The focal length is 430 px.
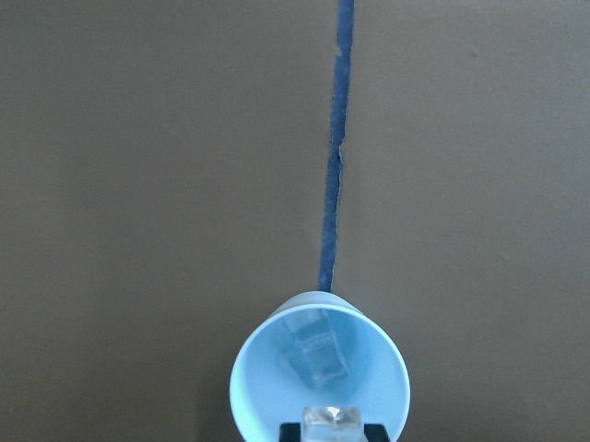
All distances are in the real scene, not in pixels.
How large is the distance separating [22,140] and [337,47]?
0.674ft

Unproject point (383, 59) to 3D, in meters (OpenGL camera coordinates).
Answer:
(0.053, 0.098, -0.260)

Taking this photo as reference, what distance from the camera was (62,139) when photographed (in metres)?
0.267

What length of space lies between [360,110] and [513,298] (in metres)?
0.149

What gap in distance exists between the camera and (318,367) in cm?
26.2

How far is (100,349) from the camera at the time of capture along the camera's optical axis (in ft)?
0.887

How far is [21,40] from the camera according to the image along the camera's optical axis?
0.871 ft

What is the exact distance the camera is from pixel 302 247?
26.5 cm

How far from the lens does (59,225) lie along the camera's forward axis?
26.9cm

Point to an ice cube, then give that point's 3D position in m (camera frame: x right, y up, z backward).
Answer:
(332, 418), at (0.013, -0.070, -0.150)

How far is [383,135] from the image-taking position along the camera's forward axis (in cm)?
26.2

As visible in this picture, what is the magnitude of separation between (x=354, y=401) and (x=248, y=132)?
16.8cm

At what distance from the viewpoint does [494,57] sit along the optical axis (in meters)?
0.258

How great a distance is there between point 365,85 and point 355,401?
18.4cm

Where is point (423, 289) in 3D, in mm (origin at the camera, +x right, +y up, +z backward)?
(79, -43, -264)
